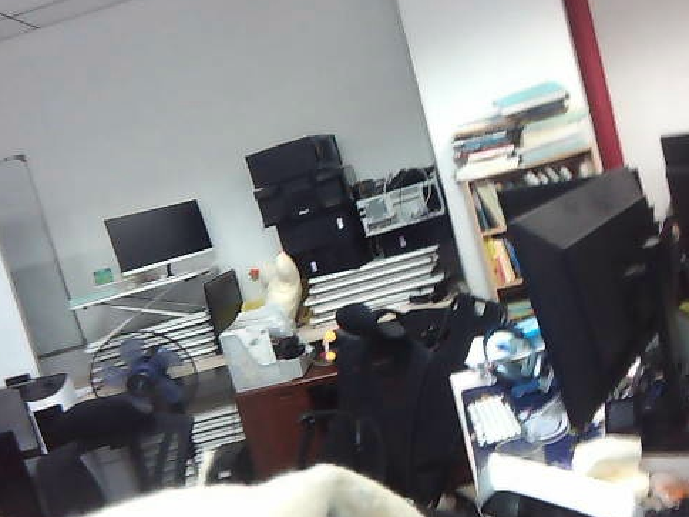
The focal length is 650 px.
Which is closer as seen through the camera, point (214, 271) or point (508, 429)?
point (508, 429)

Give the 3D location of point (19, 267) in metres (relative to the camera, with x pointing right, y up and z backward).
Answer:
(-1.944, -0.051, -3.971)

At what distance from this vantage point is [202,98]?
381.9cm

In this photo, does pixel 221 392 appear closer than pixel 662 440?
No

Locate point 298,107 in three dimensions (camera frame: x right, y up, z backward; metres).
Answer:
(-0.269, 0.881, -3.793)

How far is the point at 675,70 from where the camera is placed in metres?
3.71

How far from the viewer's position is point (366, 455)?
1.75 m

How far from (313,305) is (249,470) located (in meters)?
0.94

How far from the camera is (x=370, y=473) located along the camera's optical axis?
5.593 ft

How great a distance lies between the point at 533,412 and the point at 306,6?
9.252 ft

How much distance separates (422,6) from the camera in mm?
3254

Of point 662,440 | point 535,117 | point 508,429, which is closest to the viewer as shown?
point 662,440

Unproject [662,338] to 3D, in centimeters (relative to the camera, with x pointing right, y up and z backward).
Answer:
(64.4, -16.1, -129.3)

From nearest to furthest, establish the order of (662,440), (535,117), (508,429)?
1. (662,440)
2. (508,429)
3. (535,117)

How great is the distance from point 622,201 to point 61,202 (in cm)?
344.1

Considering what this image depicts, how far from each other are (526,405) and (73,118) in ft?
10.54

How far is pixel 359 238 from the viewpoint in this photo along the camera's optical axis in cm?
360.6

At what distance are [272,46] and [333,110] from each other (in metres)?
0.50

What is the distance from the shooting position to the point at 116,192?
12.857 ft

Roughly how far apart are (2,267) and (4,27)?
1.34m

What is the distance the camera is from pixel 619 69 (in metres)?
3.73

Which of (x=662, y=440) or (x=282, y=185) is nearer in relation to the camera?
(x=662, y=440)

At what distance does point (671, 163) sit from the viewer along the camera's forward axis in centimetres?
179.2
